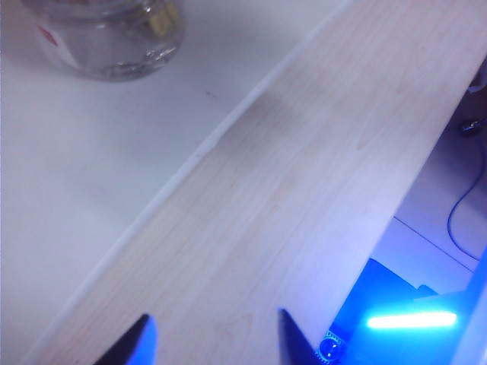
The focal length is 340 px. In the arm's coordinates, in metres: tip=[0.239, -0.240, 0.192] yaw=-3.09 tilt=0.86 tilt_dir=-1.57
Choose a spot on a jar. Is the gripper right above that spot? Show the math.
Jar: pixel (109, 39)
Where the gripper would land: (222, 314)
Gap right in the image ≈ -0.088 m
Gap up in the image ≈ 0.183 m
Image right, in the arm's axes = (cos(yaw), sin(yaw)) = (cos(-3.09), sin(-3.09)) = (-0.999, -0.052)
Image up, in the arm's axes = (-sin(yaw), cos(yaw)) = (0.052, -0.999)
Move = gap right · image right + gap up · image up = -0.088 · (-0.999, -0.052) + 0.183 · (0.052, -0.999) = (0.097, -0.178) m
Target = tip + move = (0.239, -0.240) + (0.097, -0.178) = (0.336, -0.418) m
Length of the move = √(0.097² + (-0.178)²) = 0.203 m
Lined up (within 0.02 m)? 0.203 ≥ 0.02, so no
